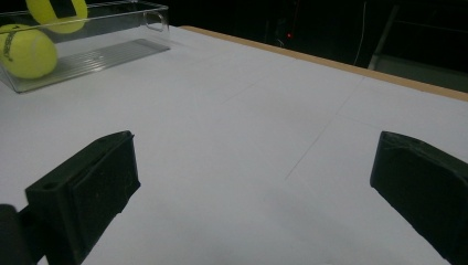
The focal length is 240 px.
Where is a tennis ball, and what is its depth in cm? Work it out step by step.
Pixel: (28, 52)
Edge pixels: (28, 30), (28, 77)
Size in the image = 77 − 30 = 47 px
Actual size ≈ 5.6 cm
Distance = focal length × actual size ÷ size in the image = 240 × 5.6 ÷ 47 = 28.6 cm
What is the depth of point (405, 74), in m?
1.327
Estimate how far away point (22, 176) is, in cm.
18.9
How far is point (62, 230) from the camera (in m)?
0.056
